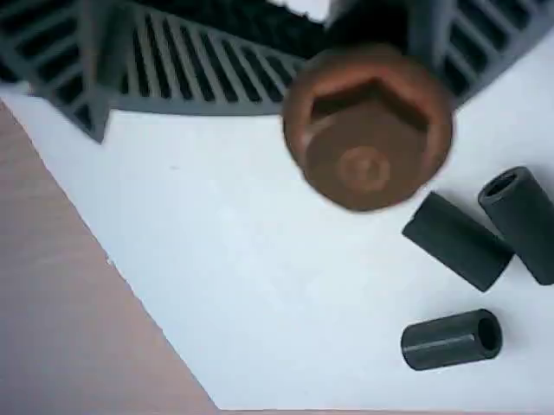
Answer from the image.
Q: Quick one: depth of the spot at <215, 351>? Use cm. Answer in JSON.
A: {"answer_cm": 22.6}
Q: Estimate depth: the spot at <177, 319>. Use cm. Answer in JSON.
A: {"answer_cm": 22.9}
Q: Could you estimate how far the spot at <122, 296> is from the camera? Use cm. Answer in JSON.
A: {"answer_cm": 22.6}
